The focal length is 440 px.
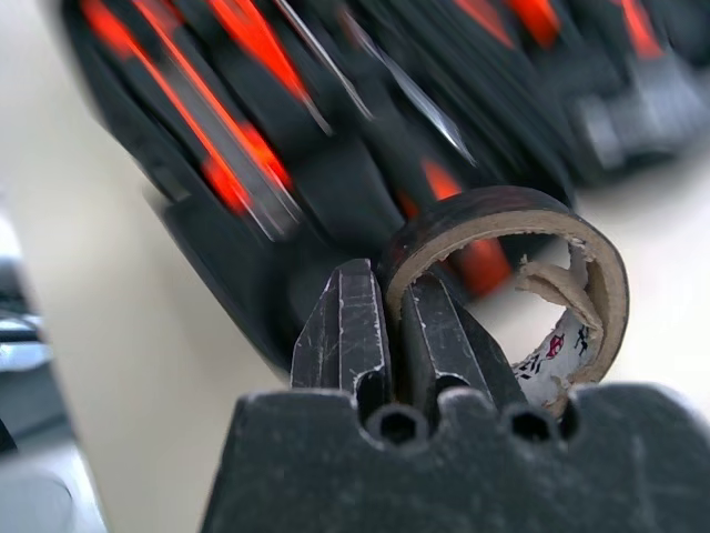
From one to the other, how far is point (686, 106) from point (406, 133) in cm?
13.1

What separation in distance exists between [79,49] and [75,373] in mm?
140

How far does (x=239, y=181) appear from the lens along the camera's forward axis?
0.18m

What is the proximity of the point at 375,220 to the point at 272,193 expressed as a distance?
0.04 metres

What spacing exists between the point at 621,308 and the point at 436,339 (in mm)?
45

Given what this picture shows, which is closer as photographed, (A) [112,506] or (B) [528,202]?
(B) [528,202]

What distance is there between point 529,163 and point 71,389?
8.19 inches

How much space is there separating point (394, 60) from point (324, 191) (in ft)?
0.25

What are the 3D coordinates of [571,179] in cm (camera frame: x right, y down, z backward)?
(9.2, -3.4, -18.4)

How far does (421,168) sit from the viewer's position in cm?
18.4

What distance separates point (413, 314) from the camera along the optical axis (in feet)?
0.24

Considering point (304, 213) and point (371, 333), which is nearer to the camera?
point (371, 333)

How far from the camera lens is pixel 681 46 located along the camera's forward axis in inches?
8.49

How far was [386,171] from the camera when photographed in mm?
187

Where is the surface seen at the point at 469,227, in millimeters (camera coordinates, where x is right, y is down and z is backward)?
(22, -6, -81)

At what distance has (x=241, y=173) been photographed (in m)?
0.18

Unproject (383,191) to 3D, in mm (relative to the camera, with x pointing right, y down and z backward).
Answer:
(13, -29, -181)

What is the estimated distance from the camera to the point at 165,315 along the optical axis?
18.2 centimetres

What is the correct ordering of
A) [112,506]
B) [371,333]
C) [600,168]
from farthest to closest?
[600,168] > [112,506] > [371,333]

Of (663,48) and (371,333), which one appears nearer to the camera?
(371,333)

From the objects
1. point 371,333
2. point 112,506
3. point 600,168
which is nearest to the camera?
point 371,333

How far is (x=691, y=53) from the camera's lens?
0.705 ft

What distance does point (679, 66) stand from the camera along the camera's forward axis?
0.21 m
